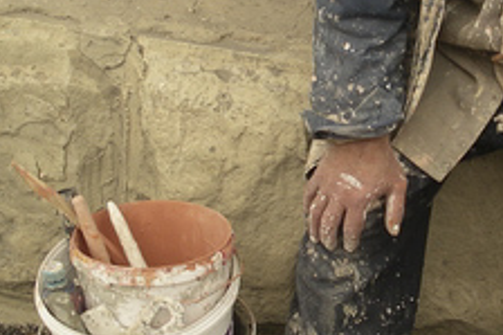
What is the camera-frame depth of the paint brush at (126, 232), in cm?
243.8
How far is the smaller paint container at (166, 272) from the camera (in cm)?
237.5
